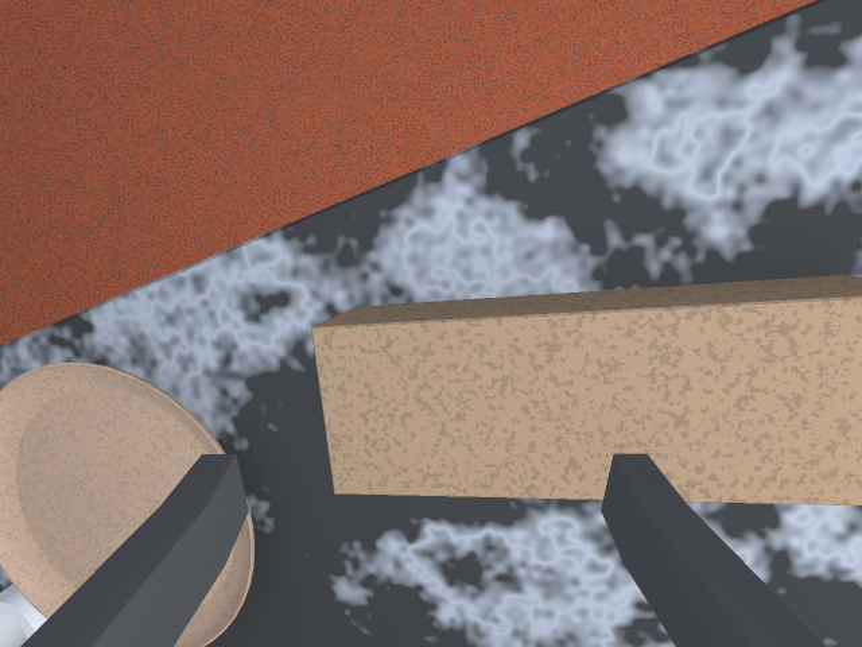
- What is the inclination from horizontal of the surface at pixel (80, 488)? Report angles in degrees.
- ~0°
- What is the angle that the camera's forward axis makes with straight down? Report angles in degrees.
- ~16°
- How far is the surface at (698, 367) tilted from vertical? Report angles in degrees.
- ~90°
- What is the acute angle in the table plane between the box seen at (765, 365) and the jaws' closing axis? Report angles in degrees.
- ~6°
